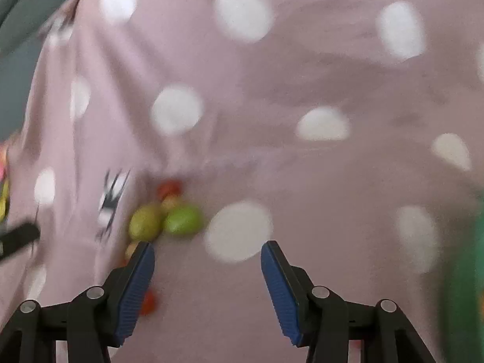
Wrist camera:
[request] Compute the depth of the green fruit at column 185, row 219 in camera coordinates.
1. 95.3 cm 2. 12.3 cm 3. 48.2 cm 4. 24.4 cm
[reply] 4. 24.4 cm
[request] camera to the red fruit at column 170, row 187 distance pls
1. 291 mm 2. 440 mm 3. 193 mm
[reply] 1. 291 mm
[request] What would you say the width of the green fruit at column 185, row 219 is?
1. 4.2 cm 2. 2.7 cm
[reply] 1. 4.2 cm
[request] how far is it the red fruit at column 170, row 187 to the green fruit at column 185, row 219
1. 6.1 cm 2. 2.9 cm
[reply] 1. 6.1 cm
